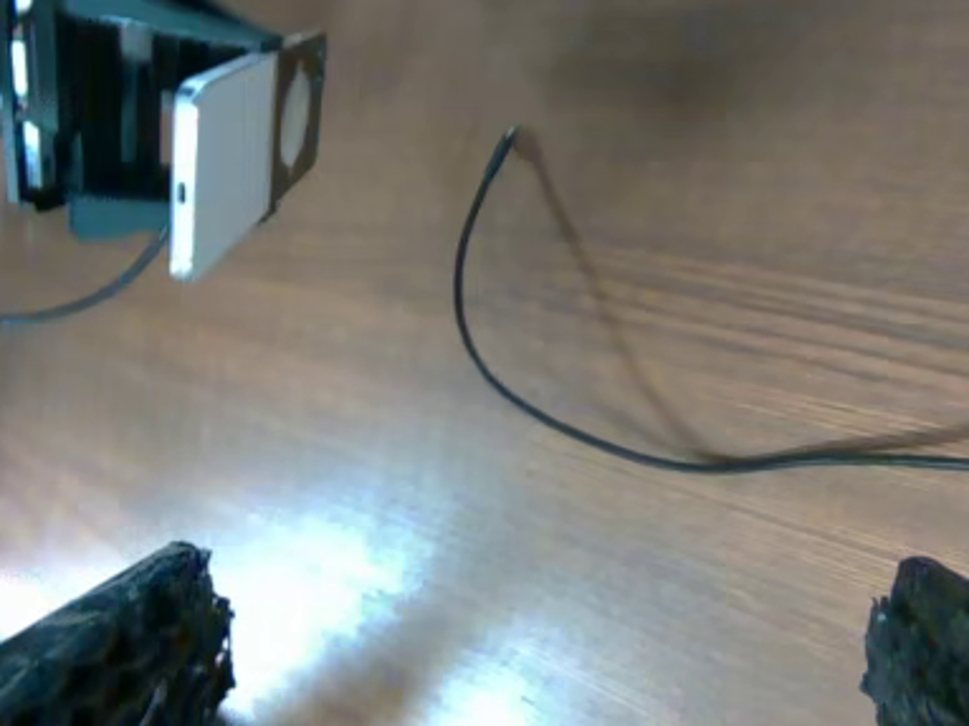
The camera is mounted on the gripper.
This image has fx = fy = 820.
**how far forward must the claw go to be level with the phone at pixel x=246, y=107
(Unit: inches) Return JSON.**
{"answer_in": 9.6}

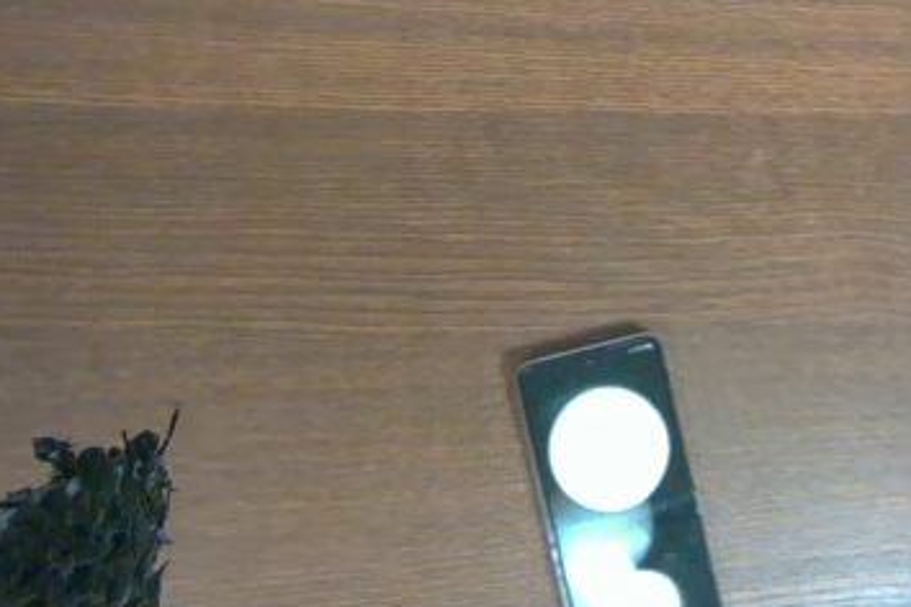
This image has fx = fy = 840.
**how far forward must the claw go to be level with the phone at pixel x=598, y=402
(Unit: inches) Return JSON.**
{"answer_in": 9.5}

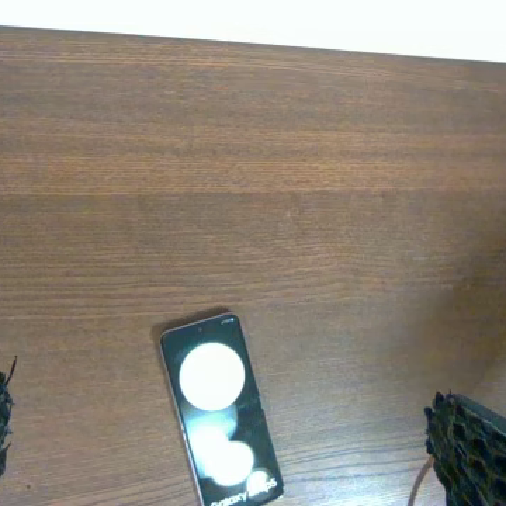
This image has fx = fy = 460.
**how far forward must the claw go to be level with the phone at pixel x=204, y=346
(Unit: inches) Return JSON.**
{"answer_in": 9.7}

